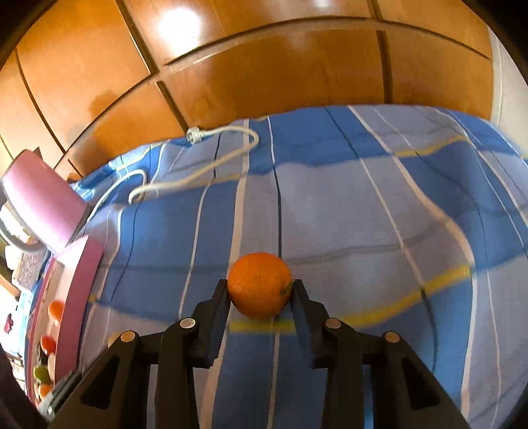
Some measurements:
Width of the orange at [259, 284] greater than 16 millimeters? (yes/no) yes
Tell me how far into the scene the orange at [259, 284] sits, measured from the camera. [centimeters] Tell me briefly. Relative to the camera, the orange at [259, 284] sits at a depth of 10.3 centimeters.
